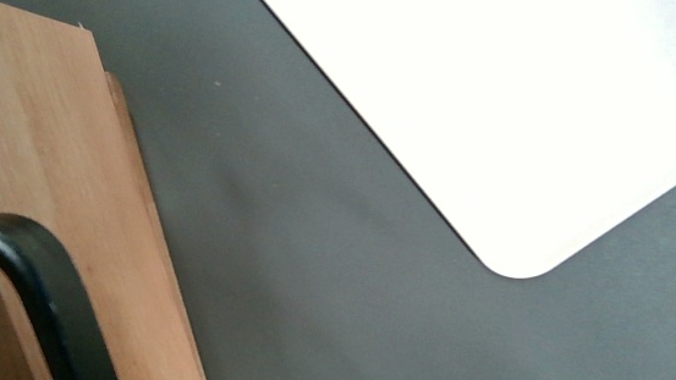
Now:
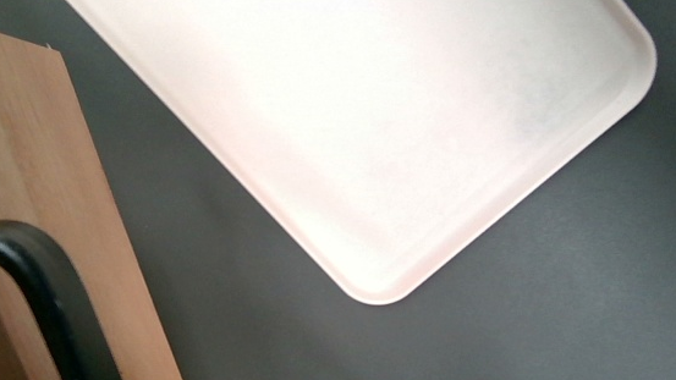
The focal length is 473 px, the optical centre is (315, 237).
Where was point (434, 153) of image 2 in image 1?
[595, 119]
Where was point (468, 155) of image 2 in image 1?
[632, 123]
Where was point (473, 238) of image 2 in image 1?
[628, 213]
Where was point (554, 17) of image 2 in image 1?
out of view
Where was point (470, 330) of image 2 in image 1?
[608, 311]
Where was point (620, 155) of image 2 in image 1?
out of view
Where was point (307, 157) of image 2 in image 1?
[455, 118]
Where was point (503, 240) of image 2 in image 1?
[658, 216]
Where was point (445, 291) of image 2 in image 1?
[587, 268]
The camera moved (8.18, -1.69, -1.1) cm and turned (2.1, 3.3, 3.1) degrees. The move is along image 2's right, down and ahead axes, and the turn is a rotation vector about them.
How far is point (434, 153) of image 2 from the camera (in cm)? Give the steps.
In image 1: (595, 119)
Lens distortion: small
With the camera's turn undone = (595, 119) rotated by (-2.1, -3.3, -3.1) degrees = (551, 127)
Shift in x = 551 - 434 = 117 px
Pixels from centre = 551 - 315 = 236 px
Depth = (focal length * move right - pixels from centre * move ahead) / shift = (473 * 8.18 - 236 * (-1.1)) / 117 = (3869.14 - (-259.6)) / 117 = 4128.74 / 117 = 35.3 cm
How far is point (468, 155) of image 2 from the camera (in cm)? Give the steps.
In image 1: (632, 123)
Lens distortion: small
With the camera's turn undone = (632, 123) rotated by (-2.1, -3.3, -3.1) degrees = (586, 129)
Shift in x = 586 - 468 = 118 px
Pixels from centre = 586 - 315 = 271 px
Depth = (focal length * move right - pixels from centre * move ahead) / shift = (473 * 8.18 - 271 * (-1.1)) / 118 = (3869.14 - (-298.1)) / 118 = 4167.24 / 118 = 35.3 cm
